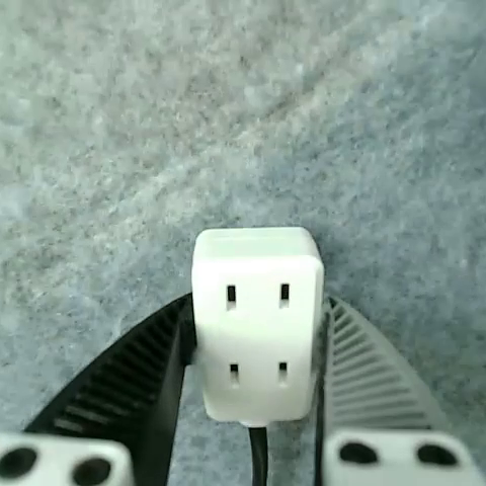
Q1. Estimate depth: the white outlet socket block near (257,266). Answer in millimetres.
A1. Around 105 millimetres

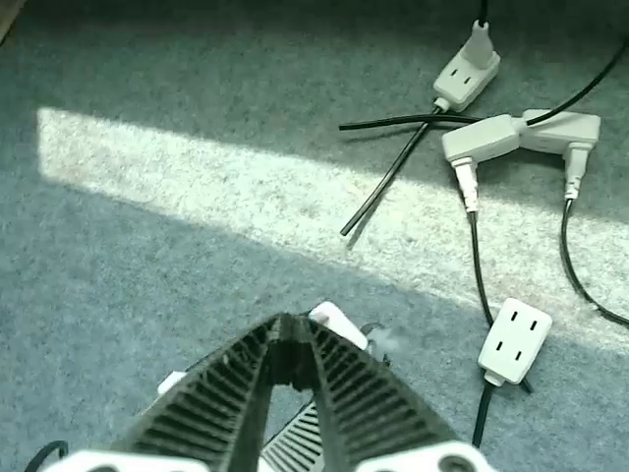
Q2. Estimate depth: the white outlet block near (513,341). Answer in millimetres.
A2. Around 284 millimetres

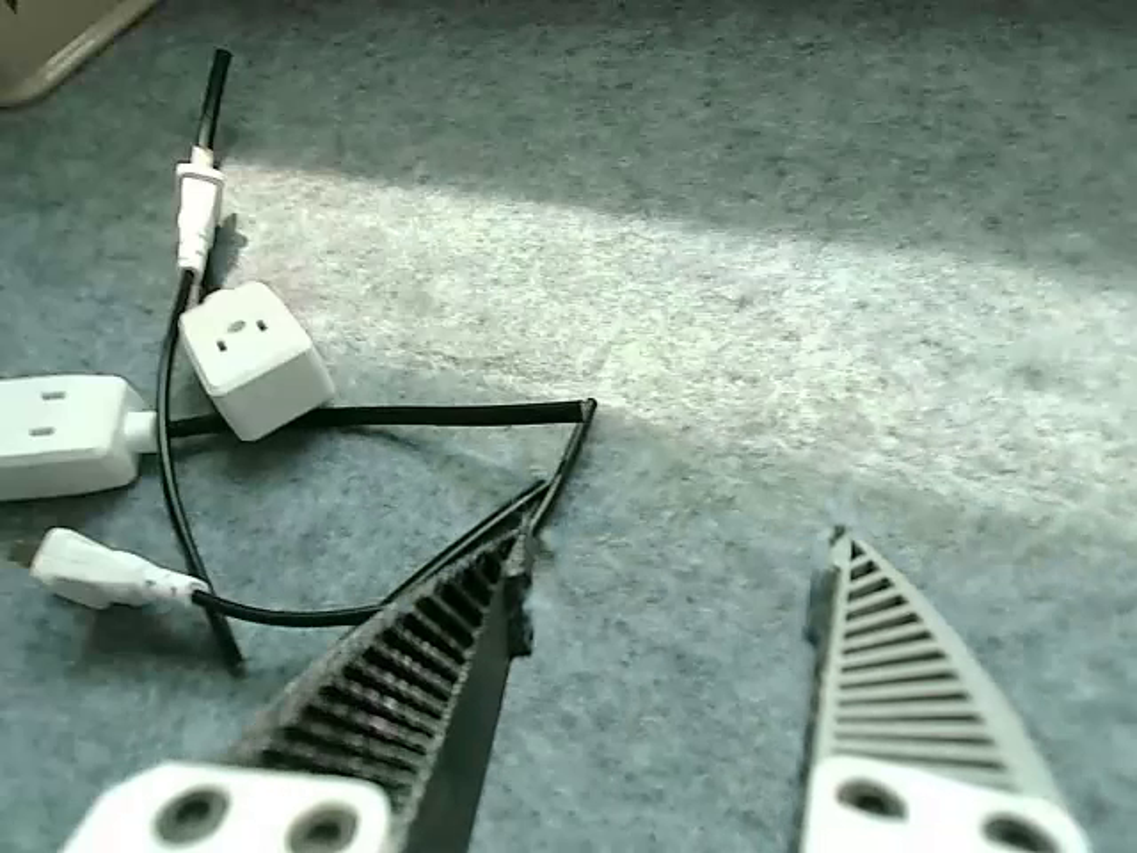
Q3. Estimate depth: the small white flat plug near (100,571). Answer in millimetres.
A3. Around 190 millimetres

